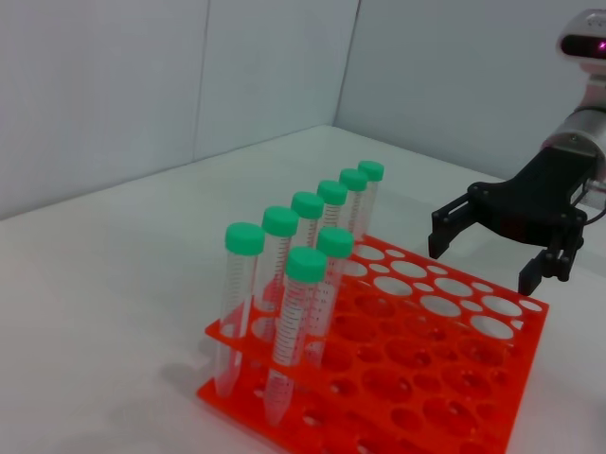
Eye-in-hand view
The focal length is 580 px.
Question: Which one is closer up, point <389, 108> or point <18, 357>?
Answer: Point <18, 357>.

Question: At what distance from the camera does point <324, 311> appear?
Answer: 13 in.

Question: Tell me the distance from the viewpoint to point <410, 380>.
Answer: 13 in.

Question: how far is it point <579, 366> to point <549, 51>
Answer: 21 in.

Question: If I'm looking through this camera, how far away is point <549, 51>?
Answer: 33 in.

Question: At what distance from the camera does point <579, 366> appear?
Answer: 19 in.

Question: distance from point <324, 311> to point <18, 357>?
Answer: 8 in.

Question: please estimate depth for point <359, 49>
Answer: 38 in.

